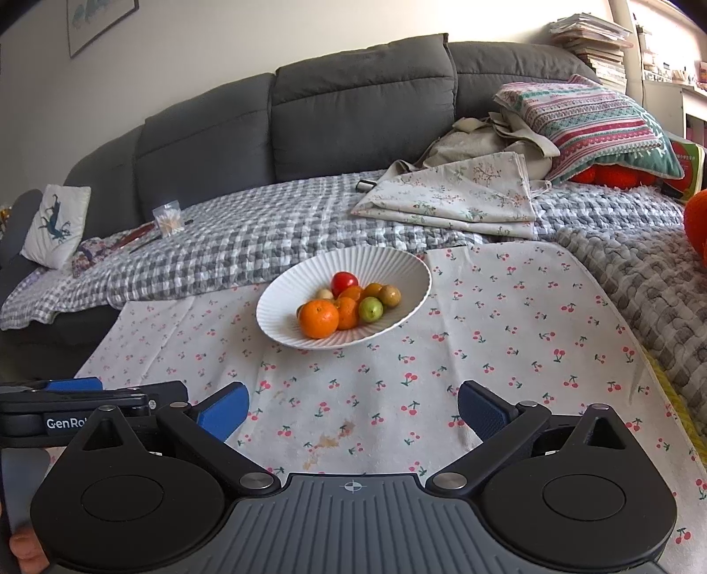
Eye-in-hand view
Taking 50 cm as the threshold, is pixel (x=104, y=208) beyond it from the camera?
Yes
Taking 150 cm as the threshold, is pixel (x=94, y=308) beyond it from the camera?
No
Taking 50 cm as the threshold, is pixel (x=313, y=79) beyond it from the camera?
Yes
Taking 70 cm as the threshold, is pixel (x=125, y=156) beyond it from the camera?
Yes
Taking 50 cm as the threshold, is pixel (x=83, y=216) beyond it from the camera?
Yes
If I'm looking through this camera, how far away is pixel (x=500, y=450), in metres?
Around 0.065 m
